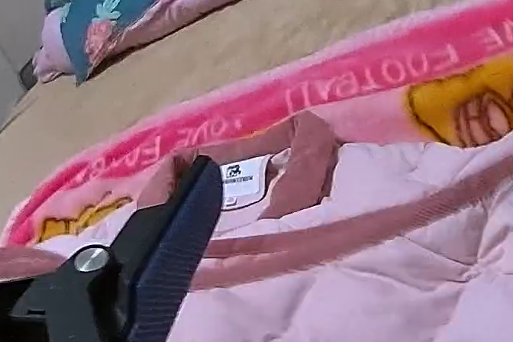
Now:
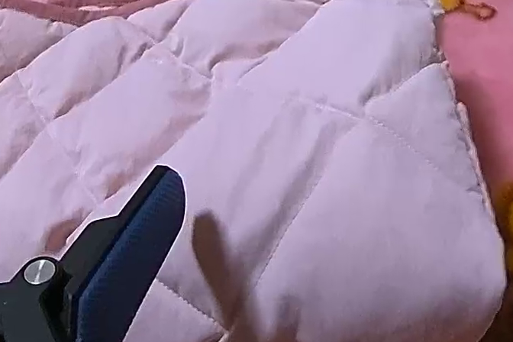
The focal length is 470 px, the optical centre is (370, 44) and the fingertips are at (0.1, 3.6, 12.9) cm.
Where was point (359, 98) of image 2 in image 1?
out of view
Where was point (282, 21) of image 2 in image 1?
[425, 321]
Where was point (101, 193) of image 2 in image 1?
out of view
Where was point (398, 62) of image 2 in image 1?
out of view
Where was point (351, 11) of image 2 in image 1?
[498, 310]
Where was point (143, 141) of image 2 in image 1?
out of view
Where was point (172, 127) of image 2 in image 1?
out of view
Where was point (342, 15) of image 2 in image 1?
[489, 312]
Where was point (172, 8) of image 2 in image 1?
[286, 288]
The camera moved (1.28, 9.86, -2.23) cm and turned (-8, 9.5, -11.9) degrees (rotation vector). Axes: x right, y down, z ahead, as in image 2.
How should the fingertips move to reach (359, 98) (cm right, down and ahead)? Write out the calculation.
Same point in image 1: out of view, so can't triangulate
Estimated depth ≈ 14.9 cm
Right of the camera = (x − centre x) × depth ÷ focal length = (359 − 370) × 14.9 ÷ 470 = -0.3 cm
Down from the camera = (y − centre y) × depth ÷ focal length = (98 − 44) × 14.9 ÷ 470 = 1.7 cm
Offset = (right, down, depth) − fingertips = (-0.3, 1.7, 14.9) − (0.1, 3.6, 12.9) = (-0.4, -1.9, 2.0) cm
Between the fingers? no
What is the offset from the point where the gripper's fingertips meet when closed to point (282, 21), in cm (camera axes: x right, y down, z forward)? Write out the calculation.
Same point in image 1: (425, 321)
Lens distortion: too large to triangulate
Estimated depth ≈ 20.3 cm
Right of the camera = (x − centre x) × depth ÷ focal length = (282 − 370) × 20.3 ÷ 470 = -3.8 cm
Down from the camera = (y − centre y) × depth ÷ focal length = (21 − 44) × 20.3 ÷ 470 = -1.0 cm
Offset = (right, down, depth) − fingertips = (-3.8, -1.0, 20.3) − (0.1, 3.6, 12.9) = (-3.9, -4.6, 7.4) cm
Between the fingers? no
